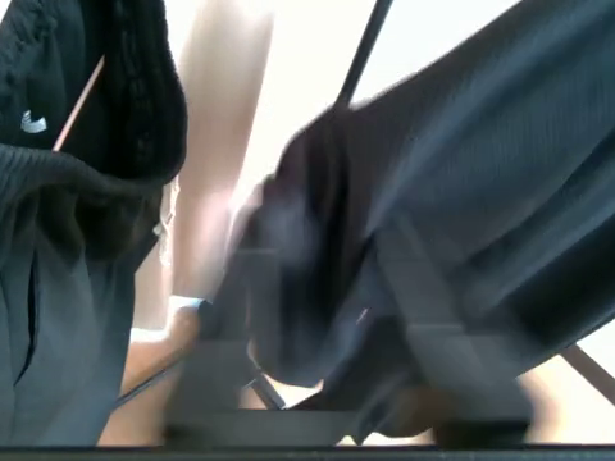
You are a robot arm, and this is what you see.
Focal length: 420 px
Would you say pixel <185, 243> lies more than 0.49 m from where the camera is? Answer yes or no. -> Yes.
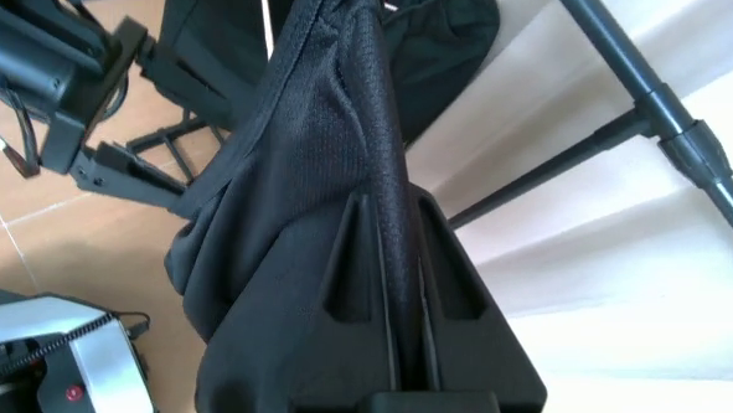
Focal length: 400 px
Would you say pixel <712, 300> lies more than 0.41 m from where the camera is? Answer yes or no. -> Yes.
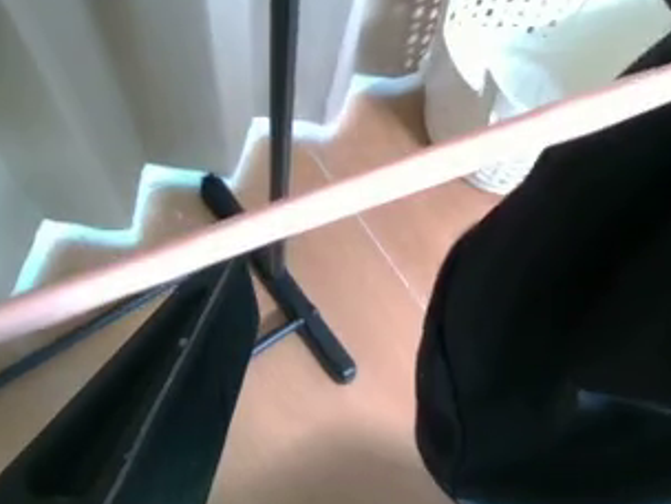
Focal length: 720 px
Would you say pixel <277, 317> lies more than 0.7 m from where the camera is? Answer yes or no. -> Yes.
